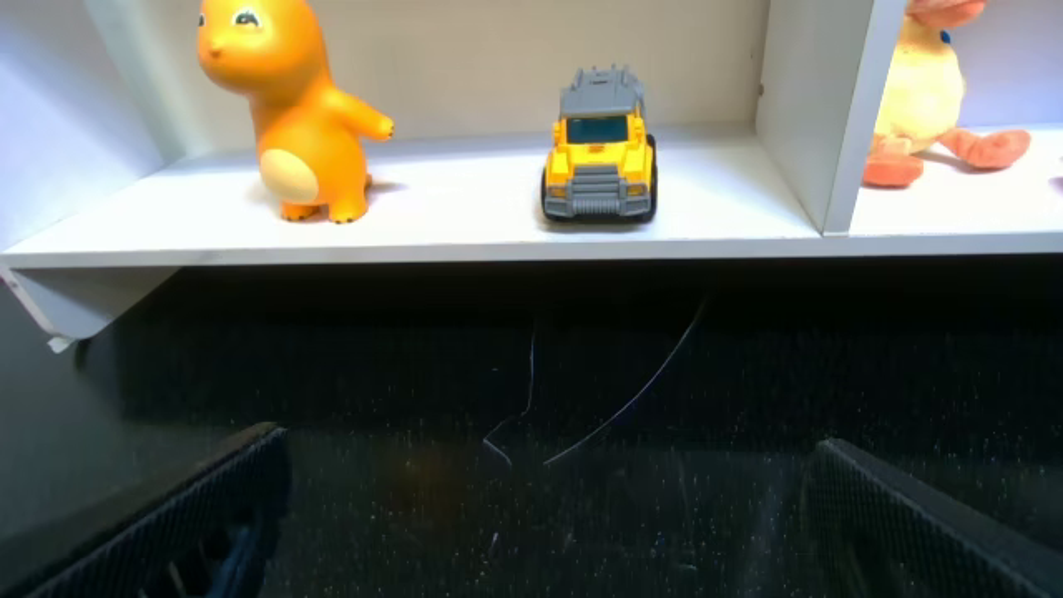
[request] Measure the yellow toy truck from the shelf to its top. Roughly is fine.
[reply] 7 cm
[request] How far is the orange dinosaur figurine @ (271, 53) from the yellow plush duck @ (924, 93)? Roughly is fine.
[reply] 37 cm
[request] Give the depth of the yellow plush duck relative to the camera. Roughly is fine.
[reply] 31 cm
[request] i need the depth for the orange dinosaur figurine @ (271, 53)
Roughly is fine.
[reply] 29 cm
